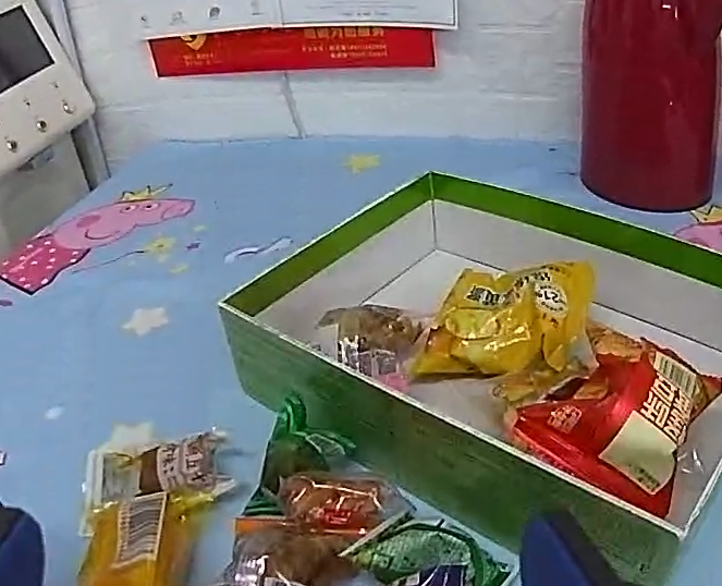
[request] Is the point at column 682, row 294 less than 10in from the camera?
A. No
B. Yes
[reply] A.
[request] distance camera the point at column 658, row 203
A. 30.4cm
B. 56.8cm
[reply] B.
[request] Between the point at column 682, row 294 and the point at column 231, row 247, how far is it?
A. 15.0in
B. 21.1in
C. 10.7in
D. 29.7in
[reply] A.
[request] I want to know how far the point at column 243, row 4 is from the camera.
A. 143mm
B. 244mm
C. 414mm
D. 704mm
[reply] D.
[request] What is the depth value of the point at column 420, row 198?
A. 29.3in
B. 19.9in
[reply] B.
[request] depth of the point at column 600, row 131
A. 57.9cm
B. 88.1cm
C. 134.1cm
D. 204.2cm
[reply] A.
